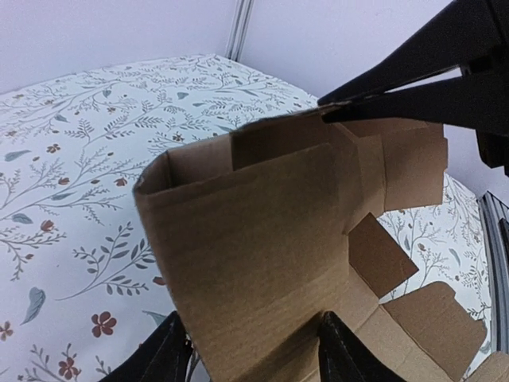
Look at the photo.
Pushing the flowered table cover seen at [83, 296] to the paper box seen at [267, 239] moves it, in depth from the camera, closer
Which way the paper box seen at [267, 239] moves to reach the flowered table cover seen at [83, 296], left or right in the image: left.
